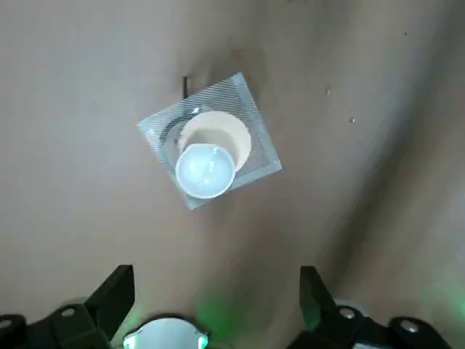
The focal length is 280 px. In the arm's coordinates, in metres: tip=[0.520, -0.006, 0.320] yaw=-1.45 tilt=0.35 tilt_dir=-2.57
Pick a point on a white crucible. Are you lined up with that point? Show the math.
White crucible: pixel (206, 171)
Spot straight below the gripper: (203, 158)
Offset right in the picture ≈ 0.002 m
Offset up in the picture ≈ -0.015 m
Picture right, in the arm's axes = (cos(yaw), sin(yaw)) = (cos(-1.45), sin(-1.45)) = (0.121, -0.993)
Picture up, in the arm's axes = (-sin(yaw), cos(yaw)) = (0.993, 0.121)
Move = offset right × picture right + offset up × picture up = 0.002 × (0.121, -0.993) + (-0.015) × (0.993, 0.121) = (-0.015, -0.004) m
New position = tip + move = (0.520, -0.006) + (-0.015, -0.004) = (0.505, -0.010) m
Distance to move = √((-0.015)² + (-0.004)²) = 0.016 m
Lined up (within 0.02 m)? 0.016 < 0.02, so yes
